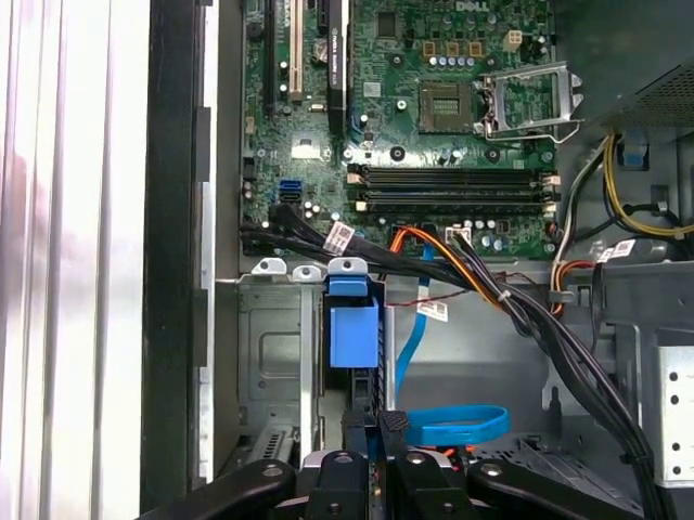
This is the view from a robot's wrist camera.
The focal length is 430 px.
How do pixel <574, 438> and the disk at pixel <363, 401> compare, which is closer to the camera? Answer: The disk at pixel <363, 401>
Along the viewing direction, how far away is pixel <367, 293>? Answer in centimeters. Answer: About 19 cm
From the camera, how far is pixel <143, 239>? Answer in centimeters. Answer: About 17 cm
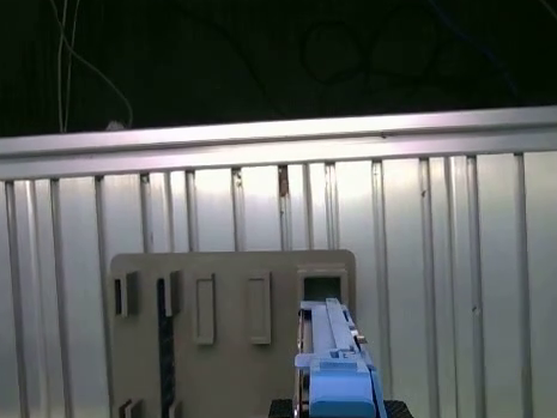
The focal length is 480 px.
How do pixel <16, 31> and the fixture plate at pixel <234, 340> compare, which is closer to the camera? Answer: The fixture plate at pixel <234, 340>
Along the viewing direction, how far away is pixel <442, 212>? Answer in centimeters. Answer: About 40 cm
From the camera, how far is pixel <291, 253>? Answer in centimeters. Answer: About 40 cm
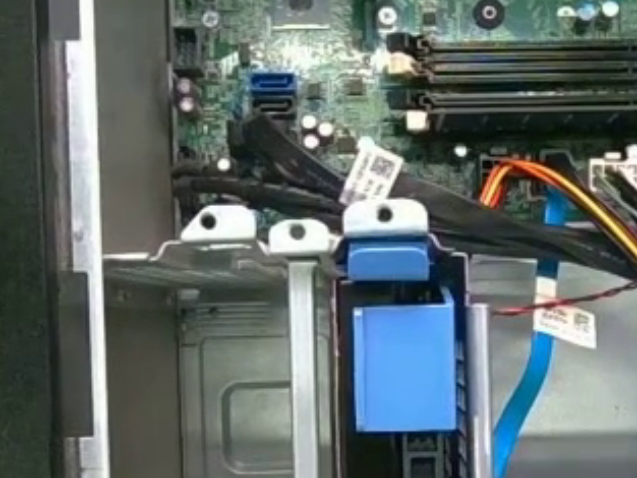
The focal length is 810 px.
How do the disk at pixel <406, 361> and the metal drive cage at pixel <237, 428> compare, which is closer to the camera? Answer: The disk
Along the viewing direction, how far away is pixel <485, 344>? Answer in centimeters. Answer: About 18 cm
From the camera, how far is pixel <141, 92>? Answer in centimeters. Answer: About 28 cm
